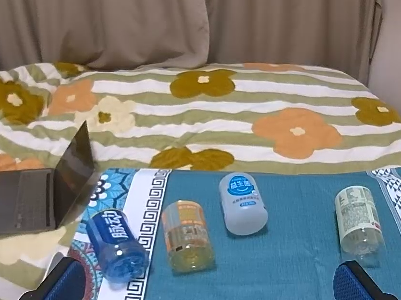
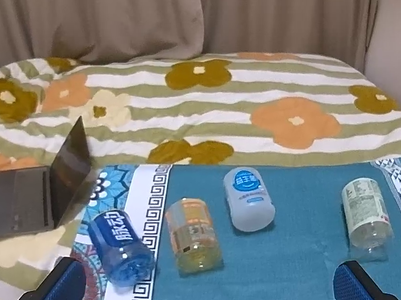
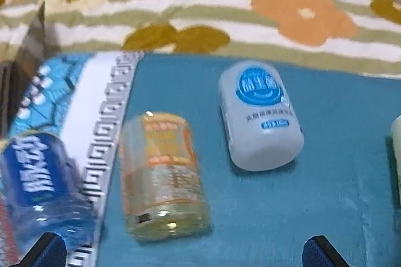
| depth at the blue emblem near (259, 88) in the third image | 8.1 inches |
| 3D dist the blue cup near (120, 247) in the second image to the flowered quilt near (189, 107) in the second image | 28.9 inches |
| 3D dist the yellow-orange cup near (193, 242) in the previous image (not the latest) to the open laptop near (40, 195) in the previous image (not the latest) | 24.2 inches |
